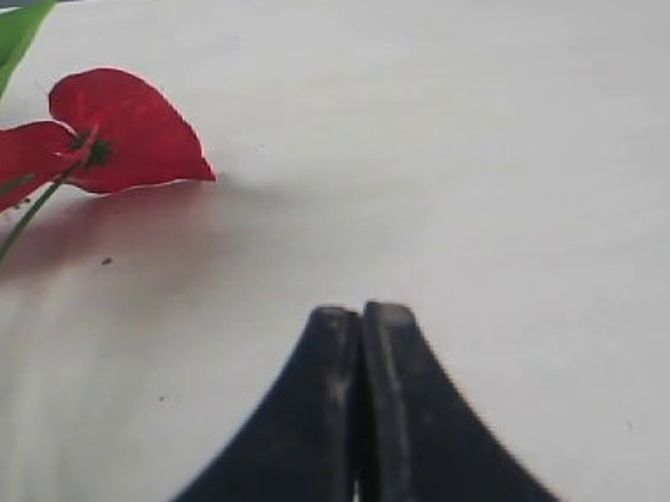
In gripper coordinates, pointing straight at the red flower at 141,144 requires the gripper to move down.
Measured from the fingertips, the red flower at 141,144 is 31.7 centimeters away.
